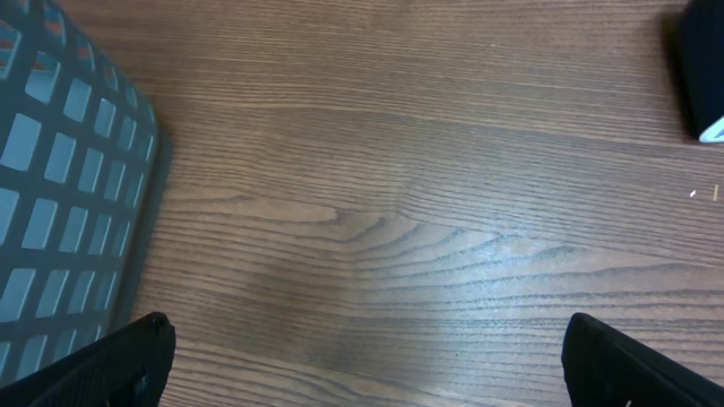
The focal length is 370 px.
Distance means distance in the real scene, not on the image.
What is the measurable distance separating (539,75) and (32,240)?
1.225 feet

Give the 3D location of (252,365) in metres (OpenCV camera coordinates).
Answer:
(-0.085, 0.124, 0.282)

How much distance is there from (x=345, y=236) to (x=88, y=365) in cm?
23.6

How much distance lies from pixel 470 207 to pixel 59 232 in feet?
0.896

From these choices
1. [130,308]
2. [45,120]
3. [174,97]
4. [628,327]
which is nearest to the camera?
[45,120]

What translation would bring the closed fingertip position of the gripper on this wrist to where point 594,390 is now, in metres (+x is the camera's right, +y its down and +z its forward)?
(0.050, 0.006, -0.019)

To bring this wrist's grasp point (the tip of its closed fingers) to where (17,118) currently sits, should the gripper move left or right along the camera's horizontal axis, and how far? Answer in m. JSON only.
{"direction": "left", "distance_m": 0.163}

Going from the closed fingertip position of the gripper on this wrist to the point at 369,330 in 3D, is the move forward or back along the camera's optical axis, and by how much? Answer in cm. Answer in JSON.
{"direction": "forward", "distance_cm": 18.6}

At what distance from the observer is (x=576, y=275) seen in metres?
0.279

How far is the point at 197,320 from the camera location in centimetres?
29.3

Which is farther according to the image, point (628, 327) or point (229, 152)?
point (229, 152)

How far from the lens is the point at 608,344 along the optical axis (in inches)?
2.91

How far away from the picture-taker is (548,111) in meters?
0.310

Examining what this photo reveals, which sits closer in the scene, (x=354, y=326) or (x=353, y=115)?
(x=354, y=326)

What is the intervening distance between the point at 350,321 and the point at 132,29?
14.01 inches

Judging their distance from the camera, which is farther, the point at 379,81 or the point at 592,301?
the point at 379,81

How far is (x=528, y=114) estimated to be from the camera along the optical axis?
0.311 meters

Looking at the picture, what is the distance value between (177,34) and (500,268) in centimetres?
37.1

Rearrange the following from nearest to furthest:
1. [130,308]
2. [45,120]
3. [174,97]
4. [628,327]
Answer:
[45,120], [628,327], [130,308], [174,97]

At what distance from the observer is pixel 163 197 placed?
32.0 cm

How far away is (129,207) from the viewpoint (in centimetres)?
26.5

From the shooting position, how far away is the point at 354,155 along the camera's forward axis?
0.315 meters

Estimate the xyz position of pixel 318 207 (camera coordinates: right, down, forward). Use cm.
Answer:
(-3.7, 0.2, 30.7)

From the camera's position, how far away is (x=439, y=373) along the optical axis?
27.0 cm

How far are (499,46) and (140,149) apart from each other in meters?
0.310

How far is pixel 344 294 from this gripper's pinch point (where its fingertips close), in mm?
198

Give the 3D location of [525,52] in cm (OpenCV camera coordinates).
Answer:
(14.4, -13.5, 32.5)
